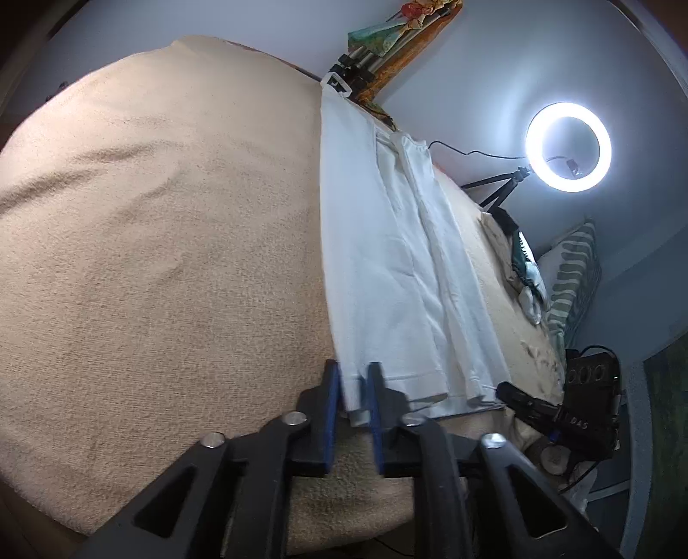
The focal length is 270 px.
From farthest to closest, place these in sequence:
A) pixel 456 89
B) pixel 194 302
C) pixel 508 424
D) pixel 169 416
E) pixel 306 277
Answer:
pixel 456 89, pixel 508 424, pixel 306 277, pixel 194 302, pixel 169 416

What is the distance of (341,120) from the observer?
291 millimetres

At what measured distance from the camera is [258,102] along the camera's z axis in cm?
21.6

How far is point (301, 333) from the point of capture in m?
0.14

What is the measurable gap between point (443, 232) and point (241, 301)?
0.830 feet

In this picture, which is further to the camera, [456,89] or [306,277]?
[456,89]

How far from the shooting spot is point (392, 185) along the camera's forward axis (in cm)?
28.8

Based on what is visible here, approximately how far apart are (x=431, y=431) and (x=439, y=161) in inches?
28.53

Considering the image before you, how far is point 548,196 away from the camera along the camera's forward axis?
68.5 centimetres

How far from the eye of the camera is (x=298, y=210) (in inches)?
7.01

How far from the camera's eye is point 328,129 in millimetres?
257

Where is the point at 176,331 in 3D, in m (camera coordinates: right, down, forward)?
(-0.074, 0.015, 0.098)

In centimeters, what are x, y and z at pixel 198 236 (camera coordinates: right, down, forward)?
(-7.8, -3.2, 12.3)

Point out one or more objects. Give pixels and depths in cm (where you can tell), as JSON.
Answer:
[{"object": "lit ring light", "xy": [568, 146]}, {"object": "striped pillow", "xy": [572, 267], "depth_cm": 78.5}, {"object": "tan blanket", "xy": [164, 241], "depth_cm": 10.9}, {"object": "white garment", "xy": [387, 267], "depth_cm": 20.0}]

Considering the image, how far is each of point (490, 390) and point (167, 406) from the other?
0.26m

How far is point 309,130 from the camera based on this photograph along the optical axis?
0.25 metres

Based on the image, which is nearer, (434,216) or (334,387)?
(334,387)

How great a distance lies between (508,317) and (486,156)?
48.3 centimetres
